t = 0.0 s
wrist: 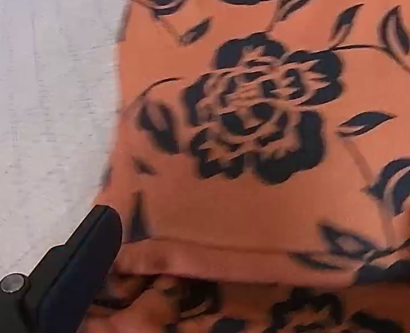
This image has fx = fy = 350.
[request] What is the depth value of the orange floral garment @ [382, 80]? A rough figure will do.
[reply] Around 13 cm.
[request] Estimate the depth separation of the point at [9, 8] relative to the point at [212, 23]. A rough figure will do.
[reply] 20 cm farther.
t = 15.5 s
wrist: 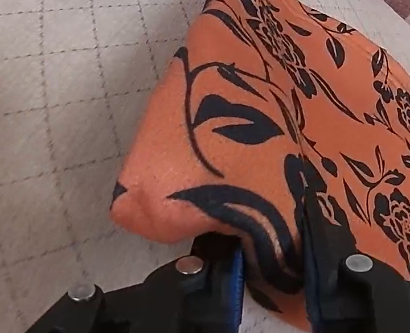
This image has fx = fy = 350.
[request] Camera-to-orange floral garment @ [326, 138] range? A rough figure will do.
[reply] Roughly 21 cm.
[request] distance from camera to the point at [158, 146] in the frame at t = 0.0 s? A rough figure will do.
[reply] Maybe 15 cm.
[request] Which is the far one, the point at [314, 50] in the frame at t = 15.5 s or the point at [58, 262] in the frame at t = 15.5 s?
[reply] I'd go with the point at [314, 50] in the frame at t = 15.5 s.
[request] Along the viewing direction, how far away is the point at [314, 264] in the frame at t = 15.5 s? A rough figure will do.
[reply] That's 8 cm.
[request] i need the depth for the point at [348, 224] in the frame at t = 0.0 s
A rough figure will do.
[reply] Approximately 11 cm.
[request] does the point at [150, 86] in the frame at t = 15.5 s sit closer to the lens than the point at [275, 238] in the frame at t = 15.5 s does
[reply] No.
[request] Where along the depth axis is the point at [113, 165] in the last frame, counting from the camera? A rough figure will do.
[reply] The depth is 17 cm.
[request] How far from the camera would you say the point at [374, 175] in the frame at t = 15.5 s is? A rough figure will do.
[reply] 22 cm from the camera.
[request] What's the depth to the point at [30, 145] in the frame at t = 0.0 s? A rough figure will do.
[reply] The camera is 23 cm from the point at [30, 145] in the frame at t = 0.0 s.
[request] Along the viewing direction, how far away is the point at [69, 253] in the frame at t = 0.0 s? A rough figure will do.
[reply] Estimated at 9 cm.
